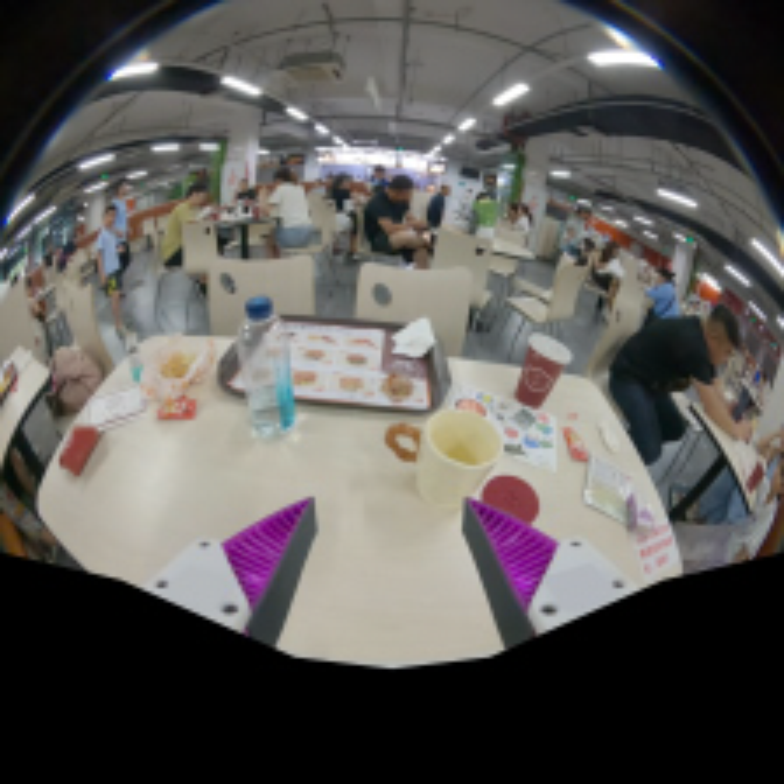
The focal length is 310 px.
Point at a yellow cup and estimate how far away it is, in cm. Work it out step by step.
Pixel: (470, 442)
Opposite edges: (431, 422), (476, 489)
Span in pixels = √((476 - 431)² + (489 - 422)²) = 81 px
True span ≈ 9.5 cm
Depth = focal length · true span / span in pixels = 310 · 9.5 / 81 = 36.4 cm
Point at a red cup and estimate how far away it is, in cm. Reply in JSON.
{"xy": [544, 362], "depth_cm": 48.1}
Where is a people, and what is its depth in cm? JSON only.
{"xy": [390, 229], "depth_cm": 227.0}
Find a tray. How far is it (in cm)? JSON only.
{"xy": [435, 369], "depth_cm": 56.2}
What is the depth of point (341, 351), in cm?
61.6
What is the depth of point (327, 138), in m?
5.00
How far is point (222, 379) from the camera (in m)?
0.49
